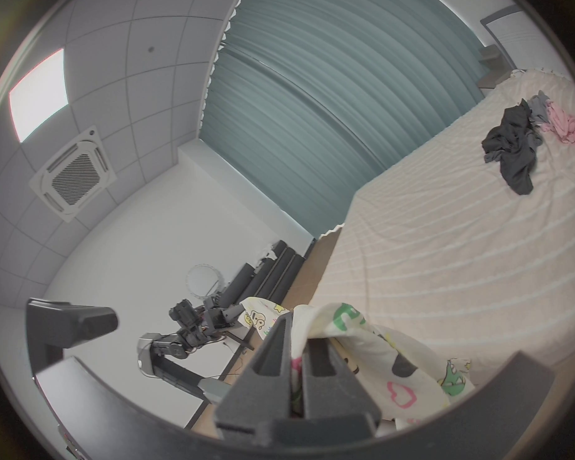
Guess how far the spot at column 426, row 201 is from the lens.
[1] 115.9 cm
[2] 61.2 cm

2

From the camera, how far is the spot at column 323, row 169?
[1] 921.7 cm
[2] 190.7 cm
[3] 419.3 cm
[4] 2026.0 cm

2

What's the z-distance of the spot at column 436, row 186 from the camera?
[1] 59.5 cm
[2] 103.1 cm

1

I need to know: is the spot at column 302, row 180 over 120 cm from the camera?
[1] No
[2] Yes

2

